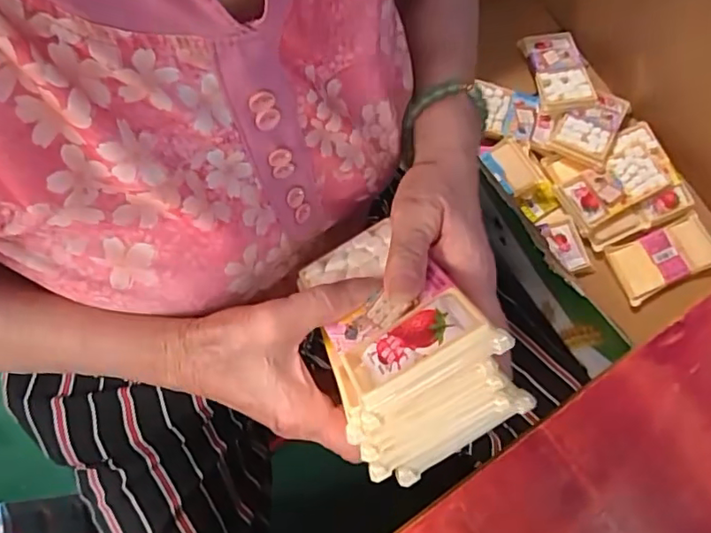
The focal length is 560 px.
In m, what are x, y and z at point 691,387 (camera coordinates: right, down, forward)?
(0.196, 0.071, 0.327)

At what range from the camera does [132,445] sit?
451 millimetres

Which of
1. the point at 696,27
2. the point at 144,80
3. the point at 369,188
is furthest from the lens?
the point at 696,27

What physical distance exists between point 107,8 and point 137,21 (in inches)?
0.47

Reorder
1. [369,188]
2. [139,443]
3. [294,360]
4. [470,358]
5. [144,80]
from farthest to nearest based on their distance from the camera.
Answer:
1. [139,443]
2. [369,188]
3. [294,360]
4. [470,358]
5. [144,80]

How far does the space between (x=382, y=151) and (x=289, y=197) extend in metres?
0.072

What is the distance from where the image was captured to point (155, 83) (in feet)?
0.765

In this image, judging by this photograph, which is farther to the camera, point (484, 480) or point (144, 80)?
point (484, 480)

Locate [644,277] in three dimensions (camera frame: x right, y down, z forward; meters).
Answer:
(0.365, 0.014, 0.711)

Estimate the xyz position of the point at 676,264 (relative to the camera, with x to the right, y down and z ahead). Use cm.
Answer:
(40.7, -0.2, 71.4)

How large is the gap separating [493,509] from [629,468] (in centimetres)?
8.2

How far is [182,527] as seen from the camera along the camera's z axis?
0.455 m

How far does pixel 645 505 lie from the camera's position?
0.306 meters

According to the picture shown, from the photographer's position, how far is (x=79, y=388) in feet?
1.468

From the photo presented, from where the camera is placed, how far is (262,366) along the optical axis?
0.943 ft

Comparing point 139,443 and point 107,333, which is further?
point 139,443

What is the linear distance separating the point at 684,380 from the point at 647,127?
54.1 centimetres

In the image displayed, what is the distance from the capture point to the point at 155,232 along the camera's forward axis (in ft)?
0.948

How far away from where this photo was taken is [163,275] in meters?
0.298

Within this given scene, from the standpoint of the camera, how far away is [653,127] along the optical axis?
764 mm

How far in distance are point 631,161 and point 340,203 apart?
52.9 centimetres

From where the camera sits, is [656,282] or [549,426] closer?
[549,426]

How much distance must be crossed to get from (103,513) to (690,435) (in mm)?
443
